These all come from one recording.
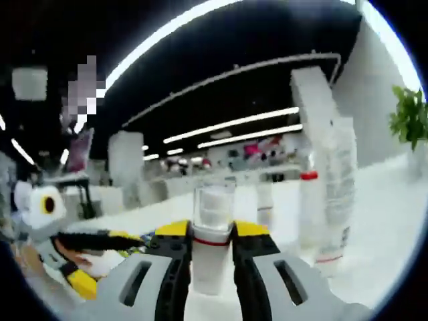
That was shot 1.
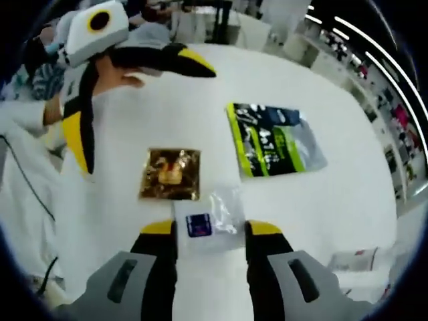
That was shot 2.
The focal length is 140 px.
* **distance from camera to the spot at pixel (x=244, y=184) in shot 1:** 2.25m.
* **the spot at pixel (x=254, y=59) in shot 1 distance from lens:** 2.09m.
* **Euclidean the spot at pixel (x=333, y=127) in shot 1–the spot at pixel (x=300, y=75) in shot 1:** 1.18m.
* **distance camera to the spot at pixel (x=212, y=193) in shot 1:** 0.09m.
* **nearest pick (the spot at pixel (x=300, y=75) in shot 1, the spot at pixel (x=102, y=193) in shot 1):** The spot at pixel (x=102, y=193) in shot 1.
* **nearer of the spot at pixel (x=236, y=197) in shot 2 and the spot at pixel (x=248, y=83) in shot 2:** The spot at pixel (x=236, y=197) in shot 2.
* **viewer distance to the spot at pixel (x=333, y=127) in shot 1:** 1.80m.
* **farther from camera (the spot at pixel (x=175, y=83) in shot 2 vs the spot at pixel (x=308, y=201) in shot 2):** The spot at pixel (x=175, y=83) in shot 2.
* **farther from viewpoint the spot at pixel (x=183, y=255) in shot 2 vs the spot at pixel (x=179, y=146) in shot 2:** The spot at pixel (x=179, y=146) in shot 2.
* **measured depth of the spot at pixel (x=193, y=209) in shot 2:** 0.14m.
